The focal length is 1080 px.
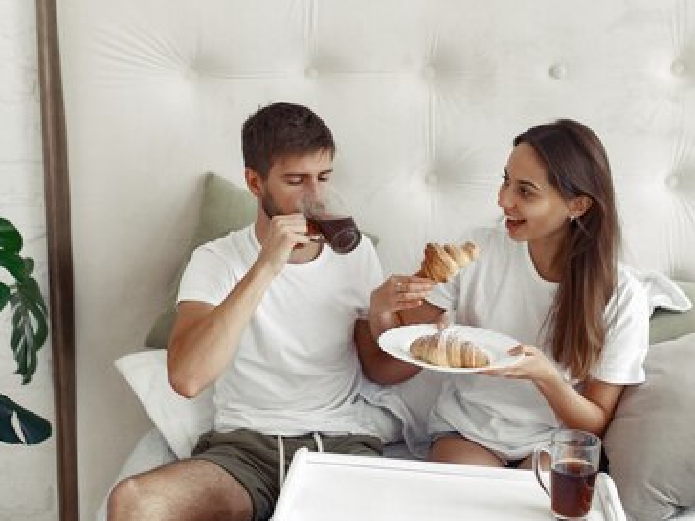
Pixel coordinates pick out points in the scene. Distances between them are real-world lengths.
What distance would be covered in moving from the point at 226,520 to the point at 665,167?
1094 mm

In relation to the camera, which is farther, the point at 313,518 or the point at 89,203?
the point at 89,203

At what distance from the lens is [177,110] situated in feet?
7.21

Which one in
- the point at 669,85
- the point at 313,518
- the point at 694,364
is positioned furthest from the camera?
the point at 669,85

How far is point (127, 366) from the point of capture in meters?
2.09

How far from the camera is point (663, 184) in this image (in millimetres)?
2167

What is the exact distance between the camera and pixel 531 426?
1863mm

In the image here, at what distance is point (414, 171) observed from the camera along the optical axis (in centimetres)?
219

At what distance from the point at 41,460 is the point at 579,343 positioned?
1.30 m

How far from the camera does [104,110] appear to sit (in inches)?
86.8

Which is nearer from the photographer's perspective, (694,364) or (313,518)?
(313,518)

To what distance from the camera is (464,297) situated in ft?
6.32

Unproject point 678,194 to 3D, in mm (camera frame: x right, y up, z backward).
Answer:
(660, 132, -2170)

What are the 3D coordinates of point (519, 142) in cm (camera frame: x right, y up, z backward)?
(30, 20, -186)

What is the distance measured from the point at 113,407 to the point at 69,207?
448mm

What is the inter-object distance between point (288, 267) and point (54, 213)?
613mm

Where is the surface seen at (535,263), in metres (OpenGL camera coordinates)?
(0.33, 0.00, -1.91)

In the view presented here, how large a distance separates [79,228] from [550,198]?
1023mm

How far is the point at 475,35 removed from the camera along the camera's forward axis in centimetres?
212

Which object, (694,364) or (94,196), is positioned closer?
(694,364)

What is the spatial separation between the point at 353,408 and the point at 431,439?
165mm

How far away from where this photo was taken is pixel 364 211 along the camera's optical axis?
7.22ft

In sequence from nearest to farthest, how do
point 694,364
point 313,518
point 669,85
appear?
point 313,518
point 694,364
point 669,85
